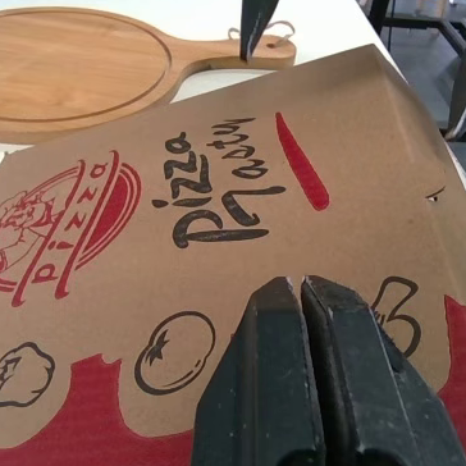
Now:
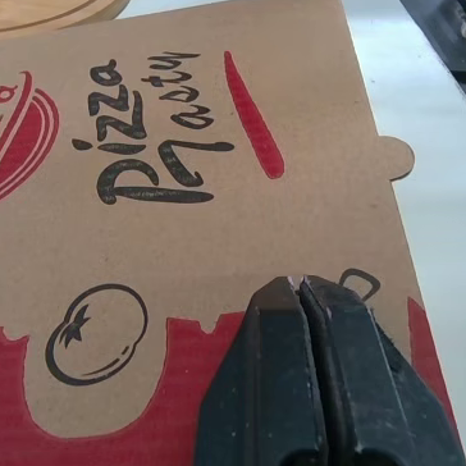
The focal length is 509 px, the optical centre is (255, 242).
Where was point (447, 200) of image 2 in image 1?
hidden
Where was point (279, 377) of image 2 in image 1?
on the gripper
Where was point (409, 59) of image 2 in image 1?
hidden
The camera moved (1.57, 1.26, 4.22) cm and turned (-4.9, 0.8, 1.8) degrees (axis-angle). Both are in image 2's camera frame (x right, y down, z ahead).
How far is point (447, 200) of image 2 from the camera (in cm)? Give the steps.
Same point in image 1: hidden, so can't triangulate
Depth by eye ≈ 23.1 cm
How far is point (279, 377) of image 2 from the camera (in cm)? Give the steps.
Same point in image 1: it moves with the camera, so can't triangulate
Depth by eye ≈ 6.4 cm
